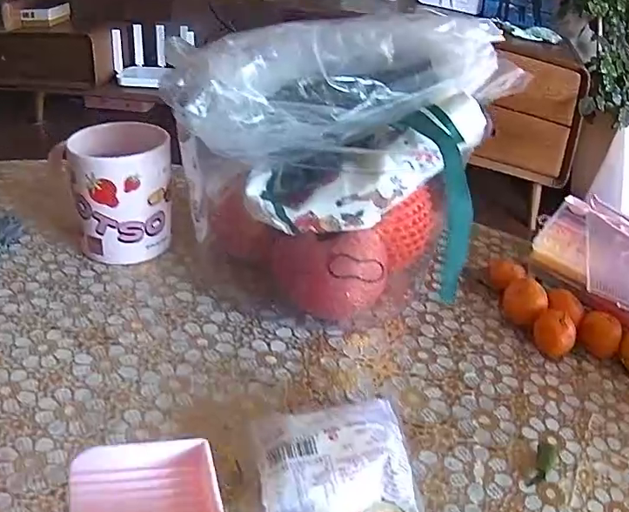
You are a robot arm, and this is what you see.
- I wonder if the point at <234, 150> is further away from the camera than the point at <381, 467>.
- Yes
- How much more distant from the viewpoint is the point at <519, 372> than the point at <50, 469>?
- 12.7cm
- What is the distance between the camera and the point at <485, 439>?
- 39.0cm
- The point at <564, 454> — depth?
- 38.7cm
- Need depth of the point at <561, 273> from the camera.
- 50.8cm
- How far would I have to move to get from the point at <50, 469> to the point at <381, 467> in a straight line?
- 18.1cm
